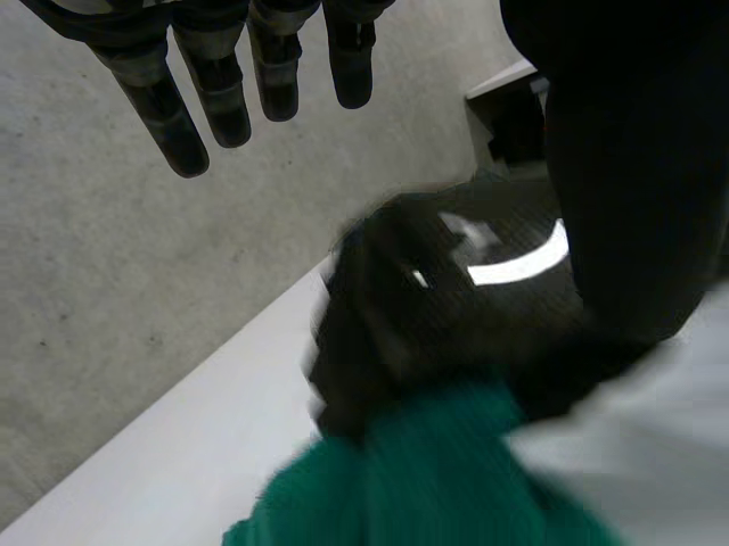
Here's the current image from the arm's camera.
Given 3.1m, is point (x=512, y=150) nearer the camera than that? (Y/N)
Y
Estimate the distance that separates point (x=63, y=175) and point (x=396, y=52).
Around 1.03m
Need depth of point (x=396, y=52) from the camera.
Around 1.32m
Length of the straight line joining point (x=449, y=21) and point (x=65, y=290)?
Around 1.61m
